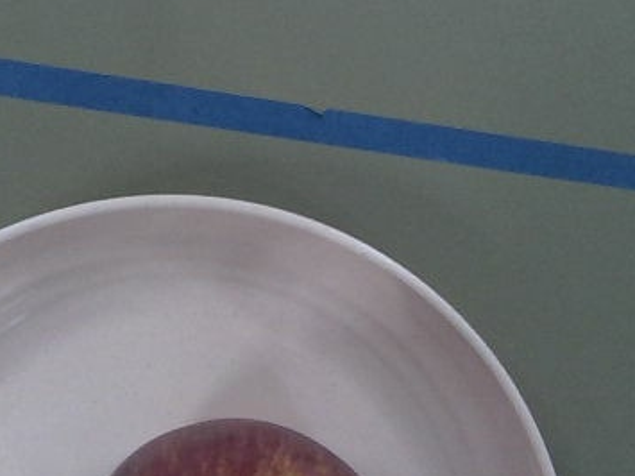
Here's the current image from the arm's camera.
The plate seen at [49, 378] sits 22 cm from the camera.
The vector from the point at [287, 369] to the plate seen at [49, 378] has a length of 6 cm.
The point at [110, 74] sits 22 cm from the camera.
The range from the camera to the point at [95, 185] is 22 cm.
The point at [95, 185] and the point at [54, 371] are 5 cm apart.
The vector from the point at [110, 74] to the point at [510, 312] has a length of 13 cm.
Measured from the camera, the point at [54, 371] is 22 cm away.
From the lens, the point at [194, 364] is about 22 cm away.
